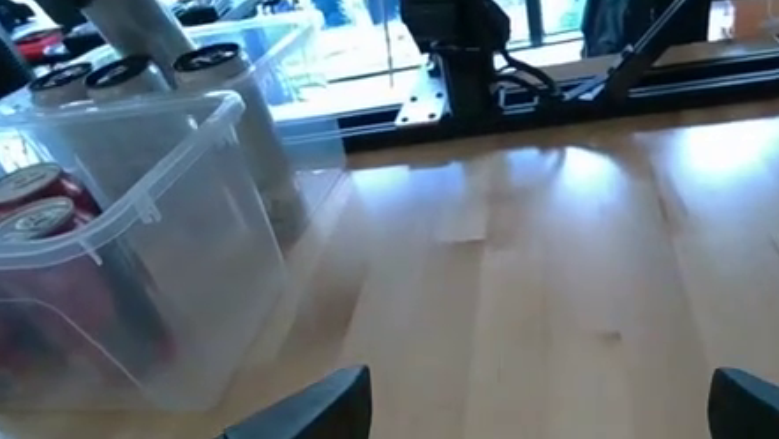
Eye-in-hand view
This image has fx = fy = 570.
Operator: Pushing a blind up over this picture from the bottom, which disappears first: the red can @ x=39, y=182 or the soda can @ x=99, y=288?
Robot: the soda can
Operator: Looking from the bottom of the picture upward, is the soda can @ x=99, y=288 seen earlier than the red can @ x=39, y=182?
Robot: yes
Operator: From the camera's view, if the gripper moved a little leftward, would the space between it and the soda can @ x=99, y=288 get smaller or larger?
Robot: smaller
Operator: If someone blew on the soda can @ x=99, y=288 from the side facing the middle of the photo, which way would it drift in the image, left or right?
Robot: left
